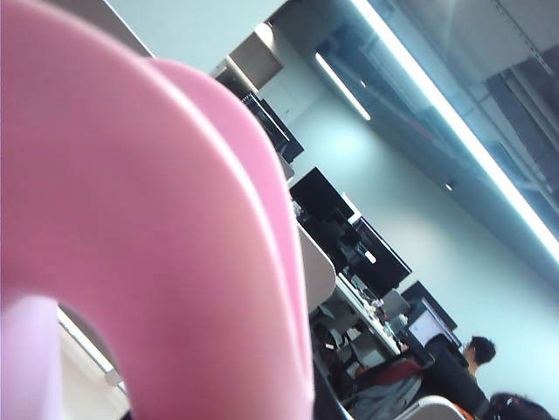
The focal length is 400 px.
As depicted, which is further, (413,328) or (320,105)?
(320,105)

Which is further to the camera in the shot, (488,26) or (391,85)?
(391,85)

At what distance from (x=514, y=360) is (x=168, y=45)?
4.67 metres

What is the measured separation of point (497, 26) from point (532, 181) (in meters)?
1.74

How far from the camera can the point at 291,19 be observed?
18.426 ft

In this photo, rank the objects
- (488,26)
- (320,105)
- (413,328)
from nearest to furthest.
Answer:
(488,26)
(413,328)
(320,105)

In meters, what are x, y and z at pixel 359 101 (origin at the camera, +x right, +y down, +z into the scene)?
(1.034, -1.485, 5.492)

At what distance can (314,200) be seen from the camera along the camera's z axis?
342.2 cm

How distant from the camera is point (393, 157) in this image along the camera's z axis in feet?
17.32

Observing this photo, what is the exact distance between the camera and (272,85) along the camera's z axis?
5706 mm

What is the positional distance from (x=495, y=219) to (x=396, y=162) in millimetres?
1369

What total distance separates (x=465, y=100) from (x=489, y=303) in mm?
2338

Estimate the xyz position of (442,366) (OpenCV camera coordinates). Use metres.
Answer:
(0.693, 0.690, 1.753)

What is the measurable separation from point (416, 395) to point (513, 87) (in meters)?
2.78

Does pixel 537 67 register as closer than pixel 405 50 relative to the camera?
Yes

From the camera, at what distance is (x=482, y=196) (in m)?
4.82

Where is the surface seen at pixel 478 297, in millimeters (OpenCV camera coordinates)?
(2247, 1033, 4633)

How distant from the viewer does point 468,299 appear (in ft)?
15.25

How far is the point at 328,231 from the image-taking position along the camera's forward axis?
2.63 m

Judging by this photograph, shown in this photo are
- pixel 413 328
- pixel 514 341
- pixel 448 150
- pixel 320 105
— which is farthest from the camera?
pixel 320 105

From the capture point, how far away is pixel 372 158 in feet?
17.47

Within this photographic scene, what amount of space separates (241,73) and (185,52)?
156.78 inches

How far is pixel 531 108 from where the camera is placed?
3353 millimetres
